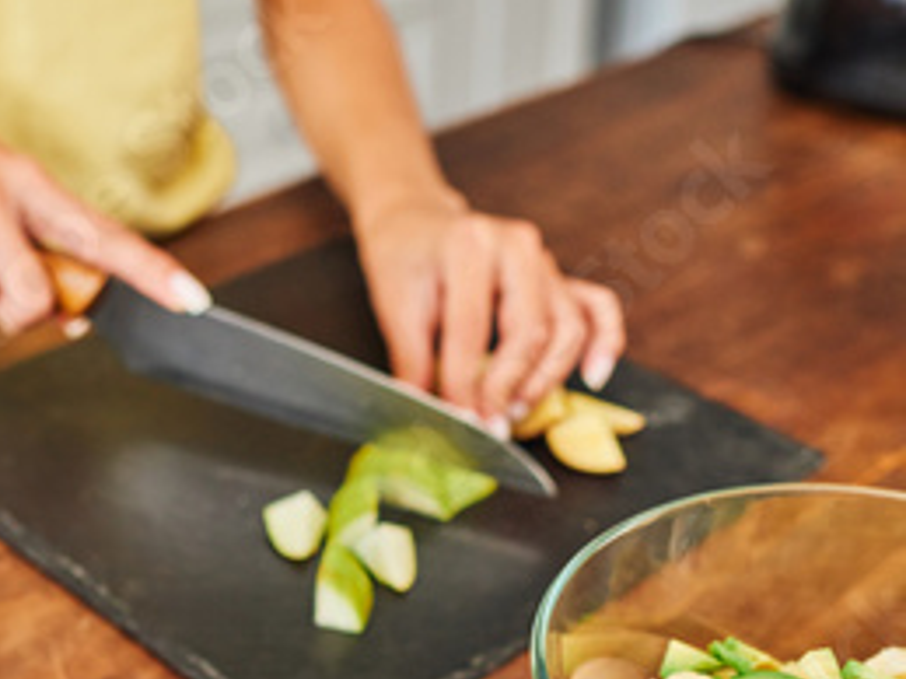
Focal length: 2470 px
* **direct distance the kitchen knife located at column 281, row 376–pixel column 697, row 299:** 27 cm
* **pixel column 390, row 544 depth estimate:** 97 cm
* **3D distance between pixel column 5, row 509 and pixel column 390, row 544:** 16 cm
* **farther from viewpoint pixel column 697, row 299 vs pixel column 47, row 250:** Pixel column 697, row 299
* **estimated depth of the kitchen knife:** 103 cm
* **pixel column 5, row 509 z-depth:** 100 cm
